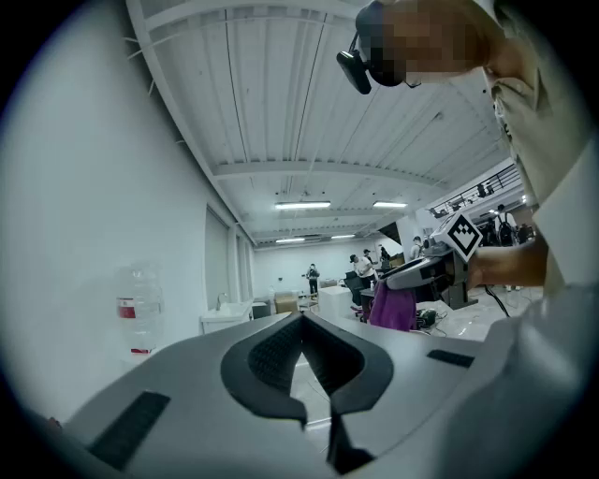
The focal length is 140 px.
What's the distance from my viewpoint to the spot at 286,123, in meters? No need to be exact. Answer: The depth is 1.45 m.
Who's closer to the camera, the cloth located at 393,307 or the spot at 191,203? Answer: The cloth located at 393,307 is in front.
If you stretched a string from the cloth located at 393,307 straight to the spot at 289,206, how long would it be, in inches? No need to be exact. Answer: It's about 115 in.
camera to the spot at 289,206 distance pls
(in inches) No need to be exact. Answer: The camera is 117 in from the spot at 289,206.
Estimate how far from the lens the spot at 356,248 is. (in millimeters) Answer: About 4914 mm from the camera.
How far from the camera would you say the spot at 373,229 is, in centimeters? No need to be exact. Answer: The depth is 456 cm.
